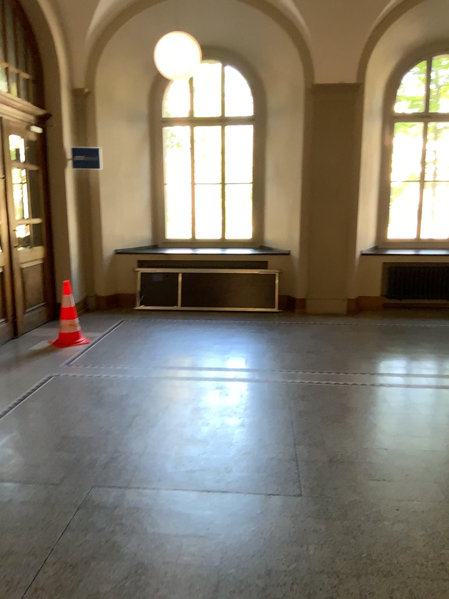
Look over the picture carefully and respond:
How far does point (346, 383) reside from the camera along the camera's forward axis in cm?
451

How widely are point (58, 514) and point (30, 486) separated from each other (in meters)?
0.36

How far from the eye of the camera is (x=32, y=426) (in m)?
3.64

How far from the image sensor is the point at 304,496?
2.78 m

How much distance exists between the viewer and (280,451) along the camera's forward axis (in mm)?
3277

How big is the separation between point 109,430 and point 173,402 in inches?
25.8

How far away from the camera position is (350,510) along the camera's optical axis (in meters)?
2.65

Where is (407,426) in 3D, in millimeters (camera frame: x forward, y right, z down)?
(3660, 1348, 977)

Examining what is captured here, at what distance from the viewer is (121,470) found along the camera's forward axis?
3.05 metres

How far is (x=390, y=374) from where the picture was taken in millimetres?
4762

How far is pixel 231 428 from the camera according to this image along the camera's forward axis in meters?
3.62

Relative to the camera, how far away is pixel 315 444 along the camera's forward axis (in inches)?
133

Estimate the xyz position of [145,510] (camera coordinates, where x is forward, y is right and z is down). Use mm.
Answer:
(2645, -418, 1154)

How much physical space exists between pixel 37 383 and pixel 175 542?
8.37ft

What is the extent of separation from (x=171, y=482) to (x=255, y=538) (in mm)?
676

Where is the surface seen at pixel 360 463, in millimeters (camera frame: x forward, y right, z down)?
(3125, 858, 1069)
